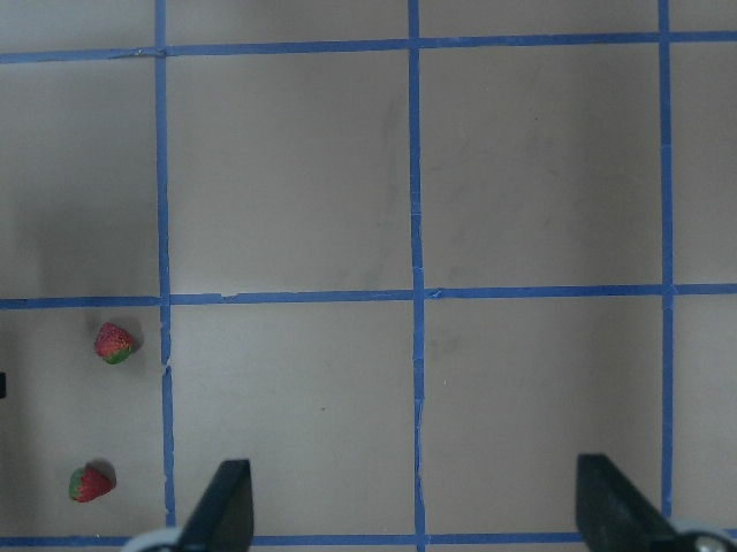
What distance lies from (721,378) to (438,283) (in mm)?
284

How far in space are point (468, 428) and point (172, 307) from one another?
0.307m

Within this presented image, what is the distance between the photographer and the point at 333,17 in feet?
1.653

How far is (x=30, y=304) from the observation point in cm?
51.5

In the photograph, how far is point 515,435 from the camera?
1.676 ft

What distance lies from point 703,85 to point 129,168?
0.547 m

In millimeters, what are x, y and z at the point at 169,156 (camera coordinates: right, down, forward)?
(-191, -116, 510)

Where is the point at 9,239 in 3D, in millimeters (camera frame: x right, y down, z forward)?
(-348, -37, 514)

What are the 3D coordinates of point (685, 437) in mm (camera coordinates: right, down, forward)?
(301, 153, 507)

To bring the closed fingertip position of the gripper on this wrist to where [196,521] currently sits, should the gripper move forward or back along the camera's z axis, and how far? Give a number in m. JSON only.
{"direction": "back", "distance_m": 0.046}

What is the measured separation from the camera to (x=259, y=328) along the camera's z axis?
51.3cm

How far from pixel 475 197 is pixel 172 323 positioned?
1.030ft

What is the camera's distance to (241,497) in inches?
5.30

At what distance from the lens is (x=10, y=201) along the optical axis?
0.513m

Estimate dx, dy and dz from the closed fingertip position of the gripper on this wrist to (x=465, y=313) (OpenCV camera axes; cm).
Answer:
(7.9, -2.4, 34.9)

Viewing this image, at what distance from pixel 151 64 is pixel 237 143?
0.365ft

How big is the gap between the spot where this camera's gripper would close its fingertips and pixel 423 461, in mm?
374

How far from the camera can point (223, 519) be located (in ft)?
0.390

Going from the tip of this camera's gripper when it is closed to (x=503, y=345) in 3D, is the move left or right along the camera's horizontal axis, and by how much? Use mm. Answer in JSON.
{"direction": "right", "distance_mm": 115}

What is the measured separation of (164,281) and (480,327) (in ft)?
1.005

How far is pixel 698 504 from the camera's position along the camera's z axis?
508mm

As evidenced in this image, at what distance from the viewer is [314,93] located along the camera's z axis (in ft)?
1.660
